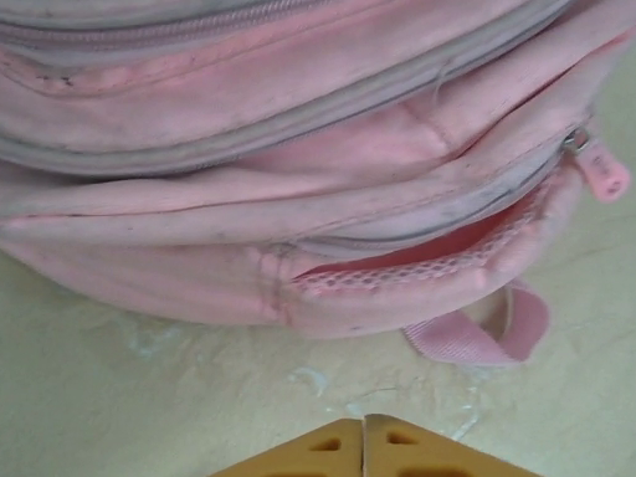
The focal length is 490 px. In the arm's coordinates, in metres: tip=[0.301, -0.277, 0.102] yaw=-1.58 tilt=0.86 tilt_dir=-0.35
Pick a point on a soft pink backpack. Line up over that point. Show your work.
Soft pink backpack: pixel (327, 150)
Spot straight below the gripper: (276, 438)
Error right in the picture ≈ -0.005 m (measured in the arm's xy plane; from this camera angle, the point appears right of the landing spot)
Error up in the picture ≈ 0.071 m
Picture right, in the arm's axes = (cos(yaw), sin(yaw)) = (cos(-1.58), sin(-1.58)) = (-0.009, -1.000)
Picture up, in the arm's axes = (-sin(yaw), cos(yaw)) = (1.000, -0.009)
Move = error right × picture right + error up × picture up = -0.005 × (-0.009, -1.000) + 0.071 × (1.000, -0.009) = (0.071, 0.004) m
Target = tip + move = (0.301, -0.277) + (0.071, 0.004) = (0.372, -0.273) m
Distance to move = √(0.071² + 0.004²) = 0.071 m
Already lined up (within 0.02 m)? 0.071 ≥ 0.02, so no
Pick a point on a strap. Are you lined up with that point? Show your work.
Strap: pixel (449, 338)
Spot straight below the gripper: (276, 438)
Error right in the picture ≈ 0.068 m
Error up in the picture ≈ 0.039 m
Picture right, in the arm's axes = (cos(yaw), sin(yaw)) = (cos(-1.58), sin(-1.58)) = (-0.009, -1.000)
Picture up, in the arm's axes = (-sin(yaw), cos(yaw)) = (1.000, -0.009)
Move = error right × picture right + error up × picture up = 0.068 × (-0.009, -1.000) + 0.039 × (1.000, -0.009) = (0.038, -0.068) m
Target = tip + move = (0.301, -0.277) + (0.038, -0.068) = (0.339, -0.345) m
Distance to move = √(0.038² + (-0.068)²) = 0.078 m
Lined up (within 0.02 m)? 0.078 ≥ 0.02, so no
